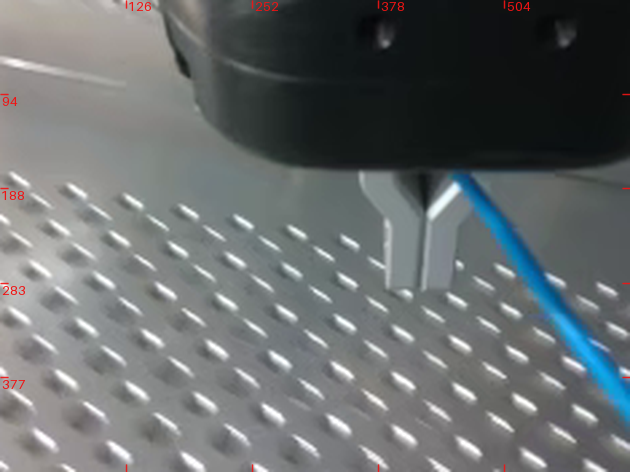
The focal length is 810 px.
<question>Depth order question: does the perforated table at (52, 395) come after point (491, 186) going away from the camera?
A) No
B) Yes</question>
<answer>A</answer>
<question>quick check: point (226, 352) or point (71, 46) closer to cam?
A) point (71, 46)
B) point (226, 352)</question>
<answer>B</answer>
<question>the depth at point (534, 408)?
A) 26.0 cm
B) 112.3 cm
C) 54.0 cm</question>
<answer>A</answer>
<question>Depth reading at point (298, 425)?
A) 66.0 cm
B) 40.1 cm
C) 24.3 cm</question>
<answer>C</answer>
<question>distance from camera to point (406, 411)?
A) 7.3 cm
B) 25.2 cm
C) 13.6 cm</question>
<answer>B</answer>
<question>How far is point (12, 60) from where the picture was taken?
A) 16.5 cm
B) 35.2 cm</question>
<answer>B</answer>
